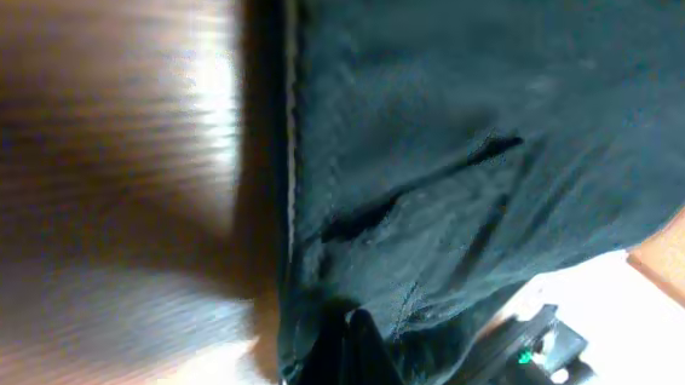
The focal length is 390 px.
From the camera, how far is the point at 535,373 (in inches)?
15.24

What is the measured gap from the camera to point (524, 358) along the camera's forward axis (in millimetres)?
397

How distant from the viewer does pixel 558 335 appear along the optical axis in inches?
17.44

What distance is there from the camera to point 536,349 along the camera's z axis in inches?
16.46

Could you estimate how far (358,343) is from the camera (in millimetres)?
74

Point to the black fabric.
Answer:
(484, 154)
